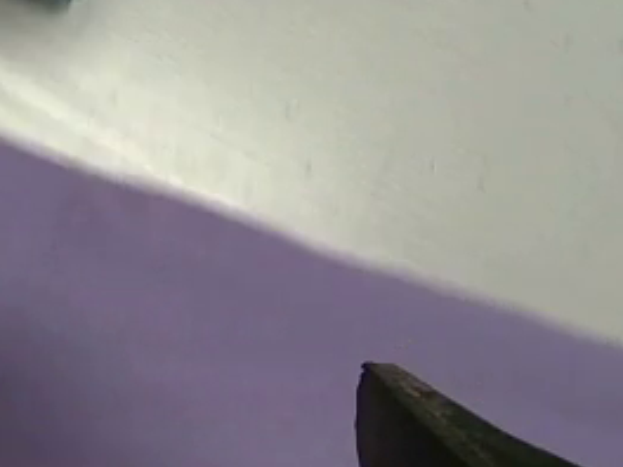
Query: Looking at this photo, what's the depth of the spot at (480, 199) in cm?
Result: 31.4 cm.
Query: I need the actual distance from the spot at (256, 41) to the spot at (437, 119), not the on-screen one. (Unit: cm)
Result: 6.4 cm.
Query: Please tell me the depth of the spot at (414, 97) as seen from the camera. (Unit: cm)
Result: 30.6 cm.
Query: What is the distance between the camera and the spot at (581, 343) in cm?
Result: 32.7 cm.
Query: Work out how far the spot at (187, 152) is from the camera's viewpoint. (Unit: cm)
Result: 28.0 cm.
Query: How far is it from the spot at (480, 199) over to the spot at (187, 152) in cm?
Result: 9.7 cm.
